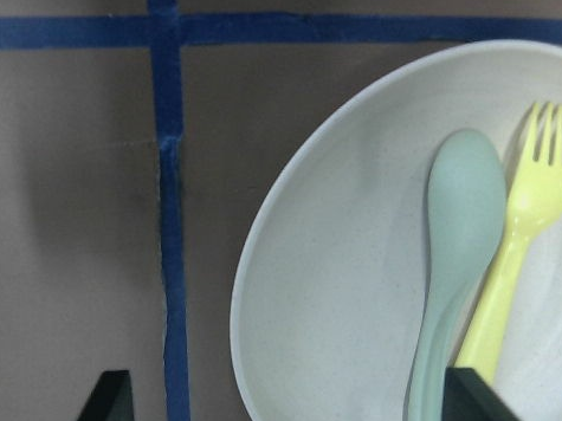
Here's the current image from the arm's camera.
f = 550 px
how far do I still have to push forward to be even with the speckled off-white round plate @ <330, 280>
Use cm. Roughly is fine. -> Approx. 8 cm.
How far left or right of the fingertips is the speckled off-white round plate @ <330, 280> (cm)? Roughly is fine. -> About 2 cm right.
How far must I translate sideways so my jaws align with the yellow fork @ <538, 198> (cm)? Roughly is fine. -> Best guess: 10 cm right.
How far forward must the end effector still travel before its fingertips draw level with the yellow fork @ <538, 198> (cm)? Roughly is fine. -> 8 cm.
